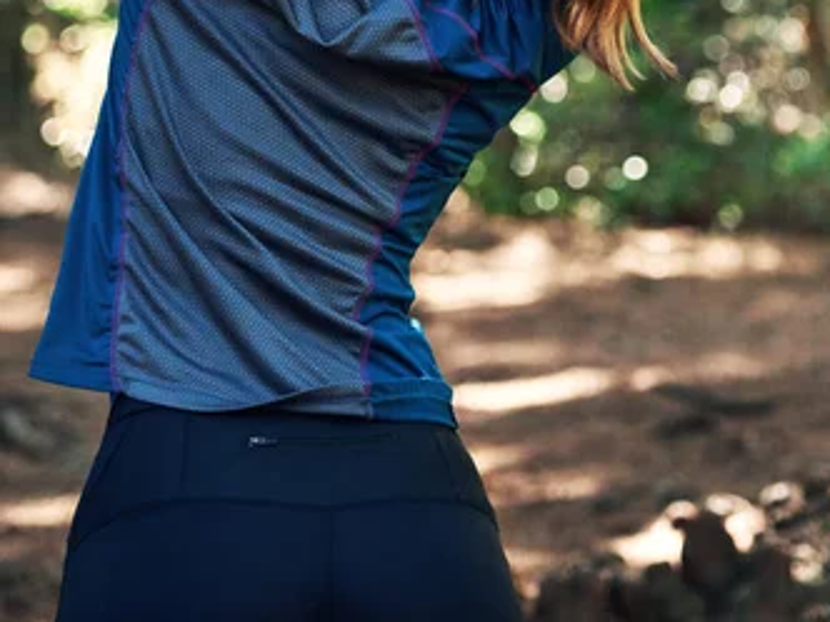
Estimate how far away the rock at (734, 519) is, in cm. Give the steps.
Endpoints: (710, 495), (752, 550)
Actual size ≈ 18.1 cm
Size in the image = √((752 - 710)² + (550 - 495)²) = 69 px
Focal length ≈ 3830 px
Depth = focal length × actual size / size in the image = 3830 × 18.1 / 69 = 1004.7 cm
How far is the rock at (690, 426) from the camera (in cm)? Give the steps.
Endpoints: (656, 432), (716, 420)
Actual size ≈ 20.9 cm
Size in the image = √((716 - 656)² + (432 - 420)²) = 61 px
Depth = focal length × actual size / size in the image = 3830 × 20.9 / 61 = 1312.2 cm
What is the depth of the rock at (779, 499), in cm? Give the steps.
Endpoints: (758, 502), (805, 502)
Actual size ≈ 12.5 cm
Size in the image = 805 - 758 = 47 px
Depth = focal length × actual size / size in the image = 3830 × 12.5 / 47 = 1018.6 cm
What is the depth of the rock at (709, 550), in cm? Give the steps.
Endpoints: (709, 510), (709, 602)
Actual size ≈ 20.8 cm
Size in the image = 602 - 510 = 92 px
Depth = focal length × actual size / size in the image = 3830 × 20.8 / 92 = 865.9 cm
